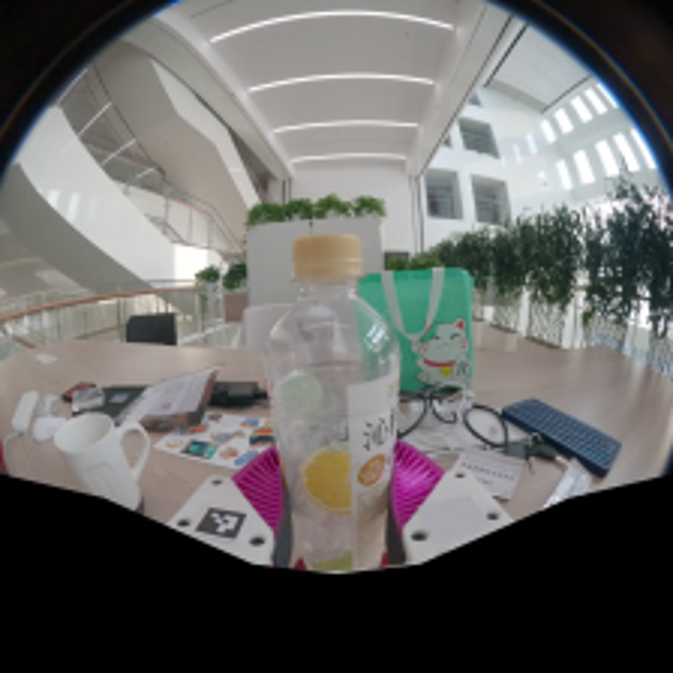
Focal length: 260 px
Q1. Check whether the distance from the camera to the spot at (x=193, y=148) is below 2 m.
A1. Nope.

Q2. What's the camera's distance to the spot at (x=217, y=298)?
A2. Approx. 3.19 m.

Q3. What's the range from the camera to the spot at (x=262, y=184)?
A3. Approx. 7.55 m.

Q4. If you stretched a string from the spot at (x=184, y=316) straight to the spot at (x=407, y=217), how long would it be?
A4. Approx. 6.77 m.

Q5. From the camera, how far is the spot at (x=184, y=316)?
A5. Approx. 4.47 m.

